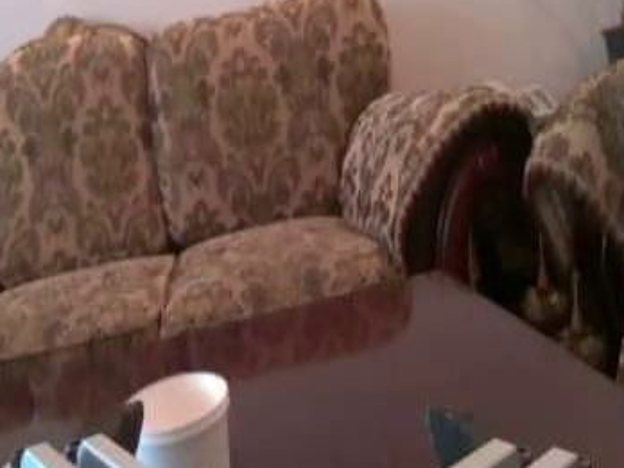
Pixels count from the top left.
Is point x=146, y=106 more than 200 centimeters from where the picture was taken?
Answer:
No
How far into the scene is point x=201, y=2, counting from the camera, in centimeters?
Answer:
About 200.6 centimeters
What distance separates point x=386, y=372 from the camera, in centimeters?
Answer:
About 63.3 centimeters
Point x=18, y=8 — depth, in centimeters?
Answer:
About 190.8 centimeters
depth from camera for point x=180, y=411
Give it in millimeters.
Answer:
About 378 millimeters
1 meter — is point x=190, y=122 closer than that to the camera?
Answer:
No
